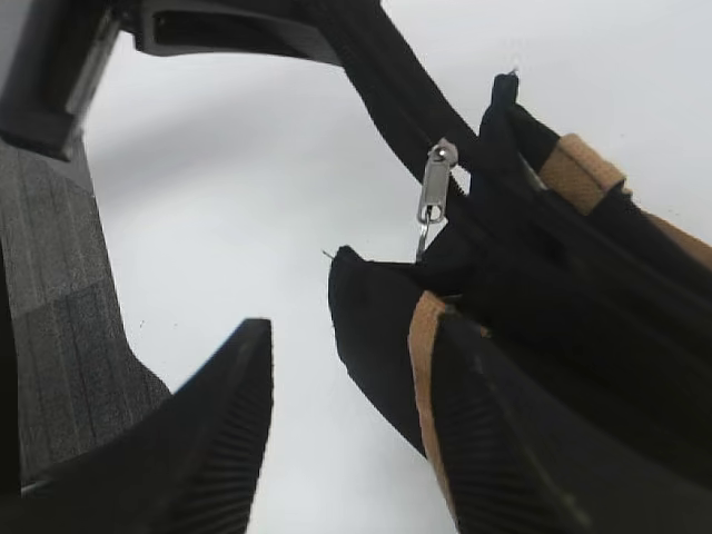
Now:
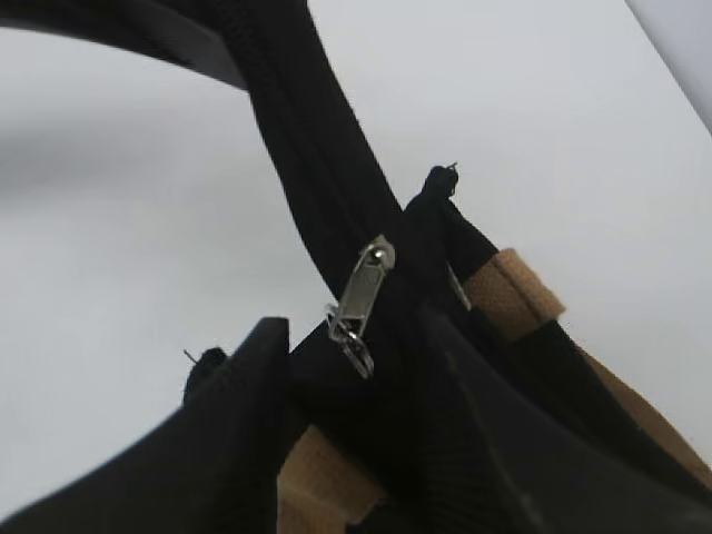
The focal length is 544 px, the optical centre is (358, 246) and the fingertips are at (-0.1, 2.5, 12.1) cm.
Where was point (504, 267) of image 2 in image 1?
[567, 150]
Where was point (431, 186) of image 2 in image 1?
[496, 93]
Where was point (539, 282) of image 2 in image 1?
[598, 157]
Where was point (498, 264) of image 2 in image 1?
[563, 148]
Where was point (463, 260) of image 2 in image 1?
[534, 152]
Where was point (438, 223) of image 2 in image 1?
[507, 123]
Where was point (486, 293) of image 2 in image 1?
[558, 176]
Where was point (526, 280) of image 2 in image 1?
[587, 158]
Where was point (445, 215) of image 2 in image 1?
[512, 115]
